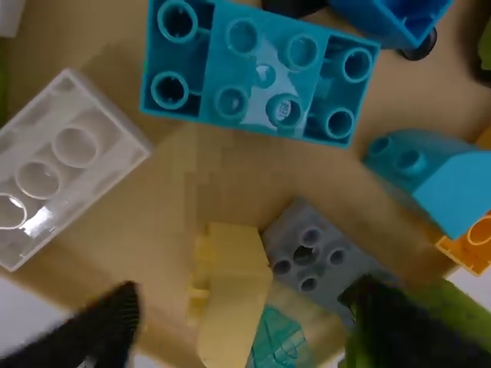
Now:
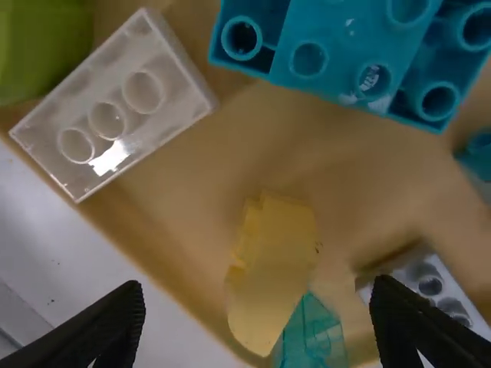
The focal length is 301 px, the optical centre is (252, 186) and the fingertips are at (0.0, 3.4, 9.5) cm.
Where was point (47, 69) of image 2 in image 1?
out of view
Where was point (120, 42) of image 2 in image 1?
[46, 101]
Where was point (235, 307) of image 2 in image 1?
[204, 333]
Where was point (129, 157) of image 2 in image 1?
[67, 213]
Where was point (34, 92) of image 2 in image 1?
out of view
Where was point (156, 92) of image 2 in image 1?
[89, 144]
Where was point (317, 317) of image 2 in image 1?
[280, 327]
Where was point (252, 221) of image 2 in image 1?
[202, 248]
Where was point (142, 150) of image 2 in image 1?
[81, 203]
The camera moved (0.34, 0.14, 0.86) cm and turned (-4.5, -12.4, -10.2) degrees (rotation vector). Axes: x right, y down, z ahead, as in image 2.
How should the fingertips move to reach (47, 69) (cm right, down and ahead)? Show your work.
Match in image 1: out of view, so can't triangulate
Depth by eye ~ 9.0 cm
Right of the camera ~ -6.2 cm
Down from the camera ~ -3.6 cm
Offset = (right, down, depth) - fingertips = (-6.2, -3.6, 9.0) - (0.0, 3.4, 9.5) = (-6.2, -7.0, -0.5) cm
Is that point where the fingertips would close? no
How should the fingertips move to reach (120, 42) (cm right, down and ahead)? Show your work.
Match in image 1: (46, 101)
Lens distortion: small
Corrected for the turn = (46, 101) rotated by (4.5, 12.4, 10.2) degrees = (144, 58)
Parallax in x = 144 - 120 = 24 px
Pixels from centre = 144 - 252 = -108 px
Depth = (focal length * move right - pixels from centre * move ahead) / parallax = (301 * 0.34 - (-108) * 0.86) / 24 = (102.34 - (-92.88)) / 24 = 195.22 / 24 = 8.1 cm
Right of the camera = (x - centre x) * depth / focal length = (120 - 252) * 8.1 / 301 = -3.6 cm
Down from the camera = (y - centre y) * depth / focal length = (42 - 186) * 8.1 / 301 = -3.9 cm
Offset = (right, down, depth) - fingertips = (-3.6, -3.9, 8.1) - (0.0, 3.4, 9.5) = (-3.6, -7.3, -1.4) cm
Is that point where the fingertips would close? no
